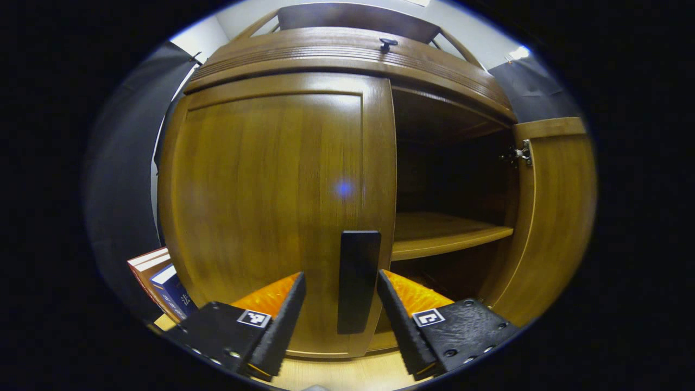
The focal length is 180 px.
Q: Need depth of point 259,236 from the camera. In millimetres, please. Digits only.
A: 140
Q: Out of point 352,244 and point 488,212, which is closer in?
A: point 352,244
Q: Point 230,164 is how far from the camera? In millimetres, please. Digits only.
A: 131
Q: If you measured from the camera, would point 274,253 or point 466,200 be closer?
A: point 274,253
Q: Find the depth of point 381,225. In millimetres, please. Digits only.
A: 154
